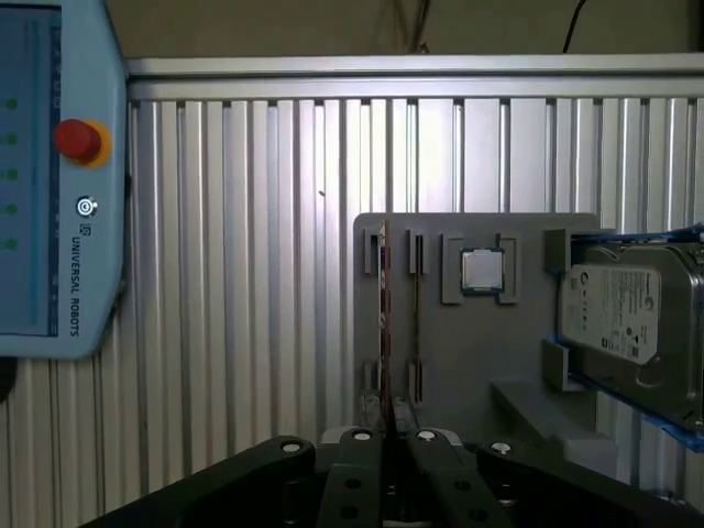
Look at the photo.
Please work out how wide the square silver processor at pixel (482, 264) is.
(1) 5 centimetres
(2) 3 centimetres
2
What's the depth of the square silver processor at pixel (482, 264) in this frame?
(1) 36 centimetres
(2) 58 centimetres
1
